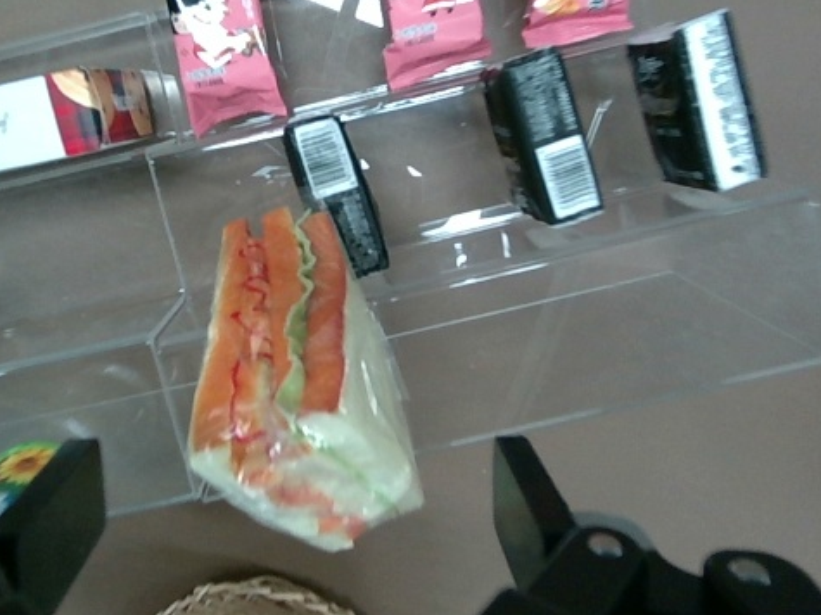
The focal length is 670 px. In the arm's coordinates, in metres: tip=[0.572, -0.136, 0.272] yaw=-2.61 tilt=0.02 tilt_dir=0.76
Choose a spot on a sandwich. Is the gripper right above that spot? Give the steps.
Sandwich: pixel (289, 379)
Where the gripper would land: (313, 393)
Offset right in the image: about -0.008 m
Offset up in the image: about 0.001 m
Image right, in the arm's axes = (cos(yaw), sin(yaw)) = (cos(-2.61), sin(-2.61)) = (-0.862, -0.507)
Image up, in the arm's axes = (-sin(yaw), cos(yaw)) = (0.507, -0.862)
Move = offset right * image right + offset up * image up = -0.008 * (-0.862, -0.507) + 0.001 * (0.507, -0.862) = (0.007, 0.003) m
Goal = tip + move = (0.572, -0.136) + (0.007, 0.003) = (0.579, -0.133) m
Length of the move = sqrt(0.007^2 + 0.003^2) = 0.008 m
Lined up (within 0.02 m)? 0.008 < 0.02, so yes
